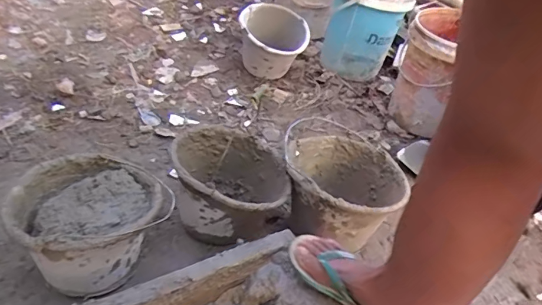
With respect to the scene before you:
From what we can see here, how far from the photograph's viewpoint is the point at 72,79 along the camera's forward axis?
150.3 cm

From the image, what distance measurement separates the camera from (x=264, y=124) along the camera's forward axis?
58.82 inches

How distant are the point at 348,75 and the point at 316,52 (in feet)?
0.756

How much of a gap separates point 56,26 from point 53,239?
136.8cm

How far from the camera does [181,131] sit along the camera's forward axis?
4.687ft

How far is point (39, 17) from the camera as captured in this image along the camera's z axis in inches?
72.12

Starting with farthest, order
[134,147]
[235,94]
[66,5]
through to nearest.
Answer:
[66,5] → [235,94] → [134,147]

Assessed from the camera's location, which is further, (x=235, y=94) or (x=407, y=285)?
(x=235, y=94)

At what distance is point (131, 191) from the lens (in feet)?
3.066

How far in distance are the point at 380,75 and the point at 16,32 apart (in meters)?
1.518

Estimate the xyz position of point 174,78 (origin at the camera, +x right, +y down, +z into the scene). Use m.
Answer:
(-0.374, -0.285, 1.645)

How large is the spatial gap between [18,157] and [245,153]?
2.201 feet

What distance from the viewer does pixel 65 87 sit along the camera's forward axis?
146.7cm

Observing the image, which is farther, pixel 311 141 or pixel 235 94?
pixel 235 94

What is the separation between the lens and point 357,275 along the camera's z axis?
837 millimetres

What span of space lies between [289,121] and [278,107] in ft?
0.256

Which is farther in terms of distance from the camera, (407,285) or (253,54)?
(253,54)

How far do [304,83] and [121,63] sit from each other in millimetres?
732

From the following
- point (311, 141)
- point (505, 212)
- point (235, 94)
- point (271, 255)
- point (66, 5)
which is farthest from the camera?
point (66, 5)

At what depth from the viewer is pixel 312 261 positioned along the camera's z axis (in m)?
0.850

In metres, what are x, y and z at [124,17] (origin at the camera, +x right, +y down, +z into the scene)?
(-0.670, -0.614, 1.936)

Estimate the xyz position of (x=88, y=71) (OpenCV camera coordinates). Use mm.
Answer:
(-689, -308, 1600)

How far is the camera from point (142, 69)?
166.1 centimetres
